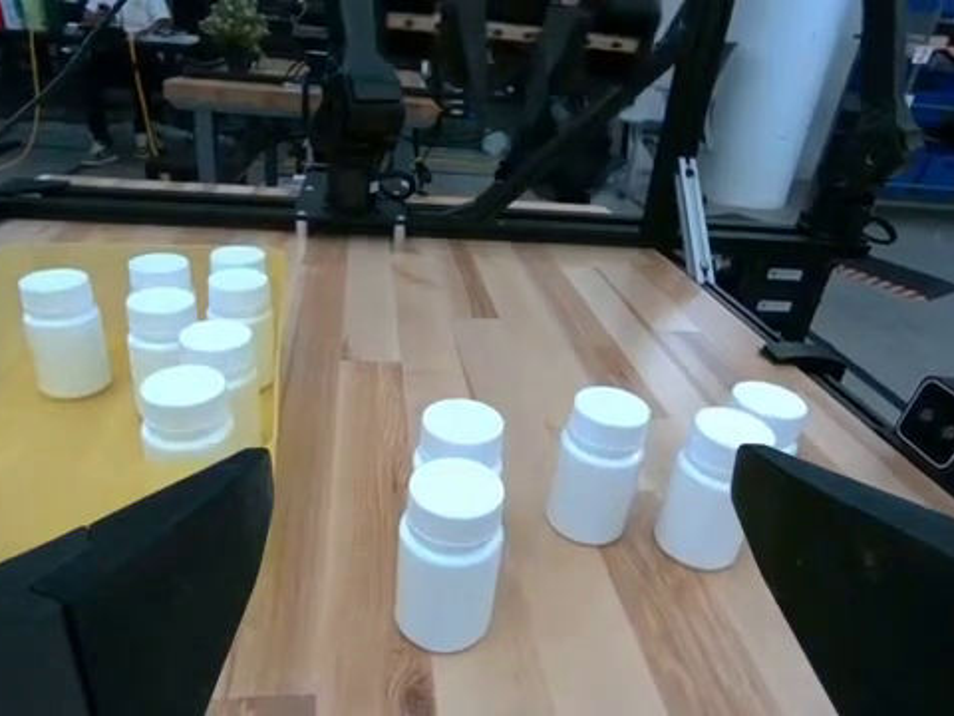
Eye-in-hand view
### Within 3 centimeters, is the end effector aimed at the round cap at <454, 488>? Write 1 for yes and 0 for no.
0

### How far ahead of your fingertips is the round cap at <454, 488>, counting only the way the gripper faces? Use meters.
0.109 meters in the pointing direction.

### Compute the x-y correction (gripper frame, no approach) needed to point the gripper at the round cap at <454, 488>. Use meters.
Go 0.010 meters left and 0.067 meters down.

